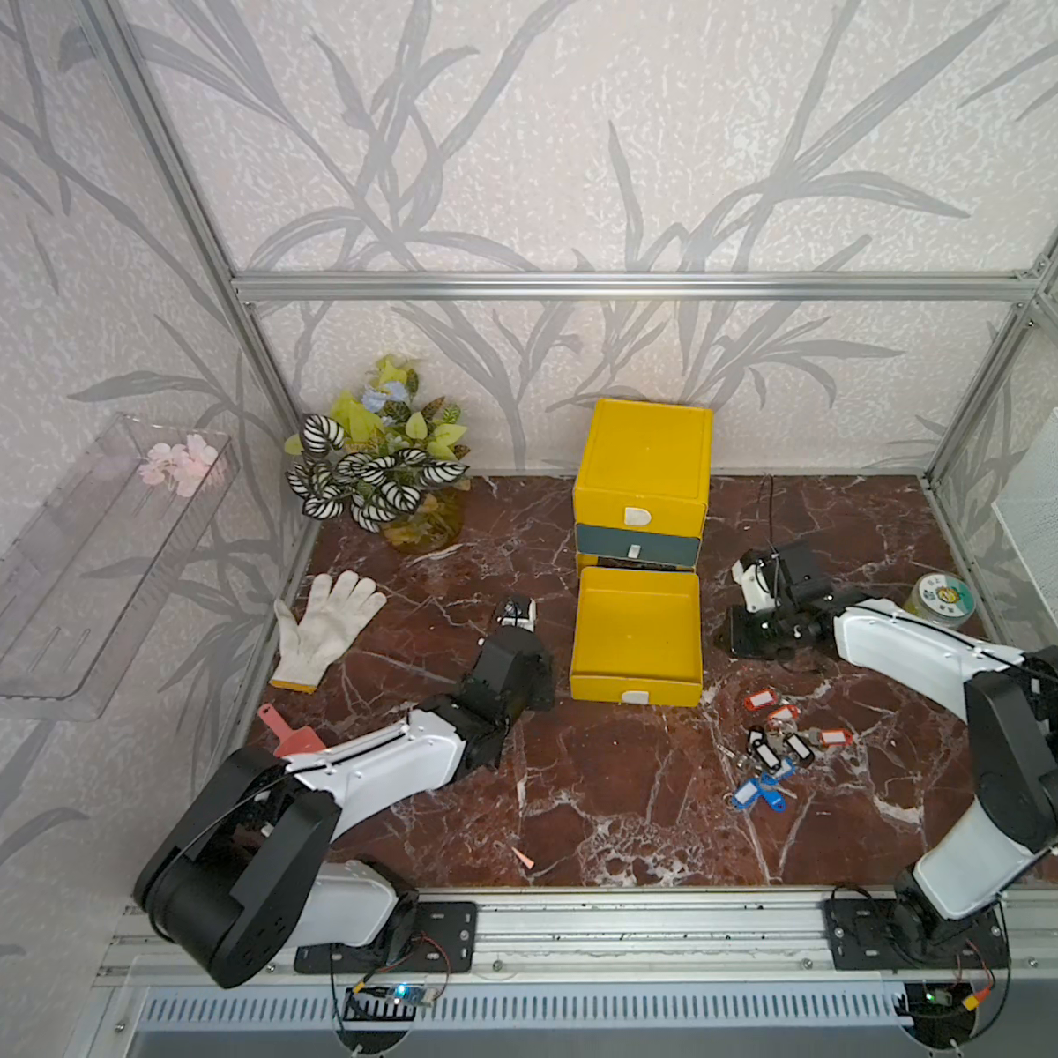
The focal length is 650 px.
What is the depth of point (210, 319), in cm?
94.1
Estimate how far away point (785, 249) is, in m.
0.94
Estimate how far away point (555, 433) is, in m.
1.20
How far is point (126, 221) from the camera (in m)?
0.78
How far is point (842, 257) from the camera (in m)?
0.96
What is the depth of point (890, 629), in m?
0.61
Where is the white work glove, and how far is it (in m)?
(339, 608), 1.036 m
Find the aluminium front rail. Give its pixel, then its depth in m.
(1052, 934), 0.765 m
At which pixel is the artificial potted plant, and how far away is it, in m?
(389, 458), 0.879 m
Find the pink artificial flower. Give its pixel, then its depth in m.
(185, 465), 0.783 m
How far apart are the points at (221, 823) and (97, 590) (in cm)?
44.9
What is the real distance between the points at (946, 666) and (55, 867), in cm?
90.3
